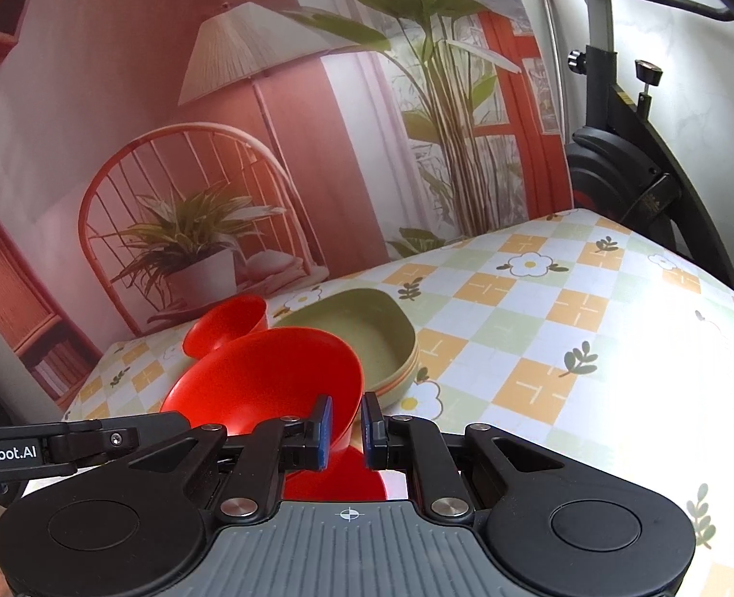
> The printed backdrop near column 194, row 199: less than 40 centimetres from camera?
no
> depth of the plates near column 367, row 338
36.8 centimetres
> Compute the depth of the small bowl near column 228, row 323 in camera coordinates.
45.4 centimetres
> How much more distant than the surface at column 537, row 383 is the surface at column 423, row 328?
10.4 centimetres
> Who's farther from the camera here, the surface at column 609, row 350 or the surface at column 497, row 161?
the surface at column 497, row 161
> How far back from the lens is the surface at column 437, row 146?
56.8 centimetres
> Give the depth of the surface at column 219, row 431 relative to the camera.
8.7 centimetres
